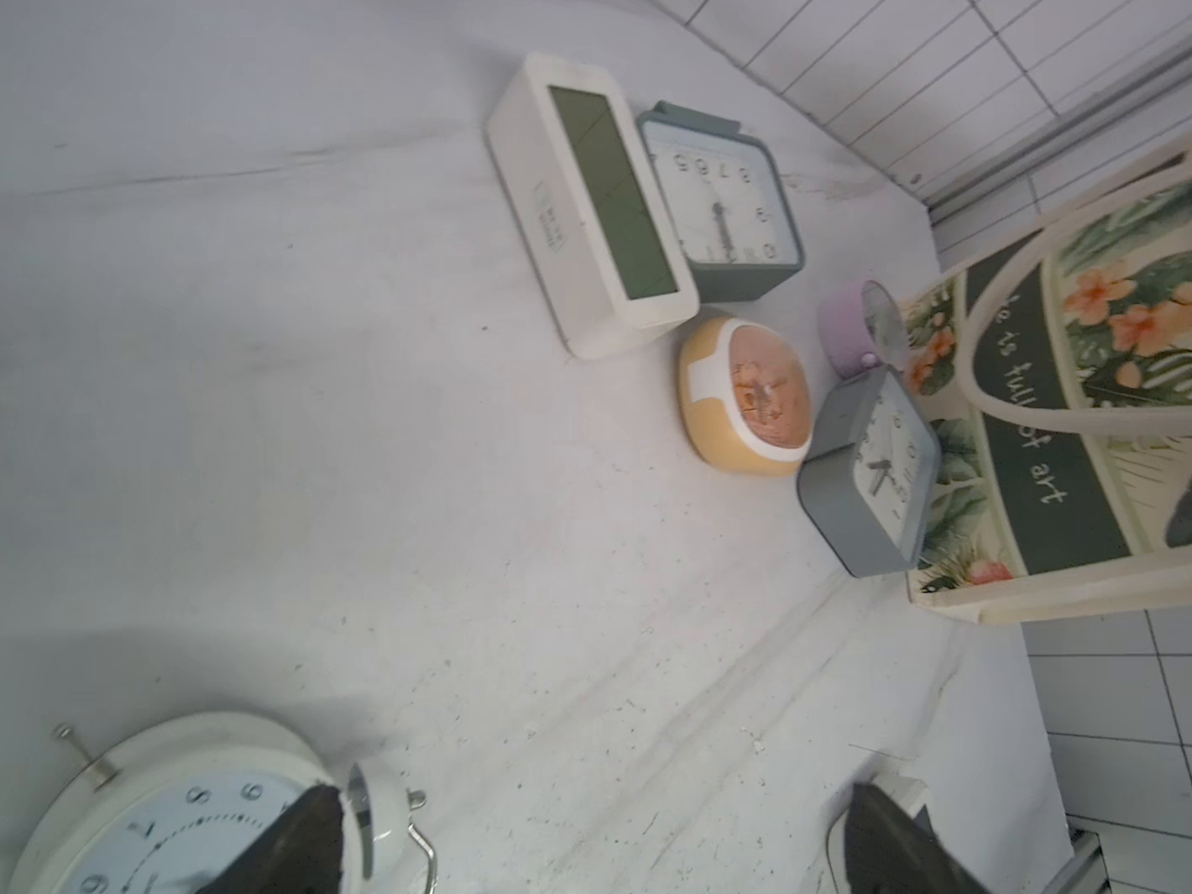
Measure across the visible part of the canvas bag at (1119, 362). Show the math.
Actual size ≈ 28.4 cm
Opposite edges: (1102, 191), (1144, 609)
Size in pixels = √((1144 - 1102)² + (609 - 191)²) = 420 px
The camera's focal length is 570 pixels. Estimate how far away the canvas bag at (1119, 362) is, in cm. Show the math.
Depth = focal length × actual size / size in pixels = 570 × 28.4 / 420 = 38.5 cm
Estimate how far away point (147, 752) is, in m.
0.162
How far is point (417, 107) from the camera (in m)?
0.289
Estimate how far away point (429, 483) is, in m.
0.251
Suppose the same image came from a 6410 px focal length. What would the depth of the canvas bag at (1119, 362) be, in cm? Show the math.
Depth = focal length × actual size / size in pixels = 6410 × 28.4 / 420 = 433.4 cm
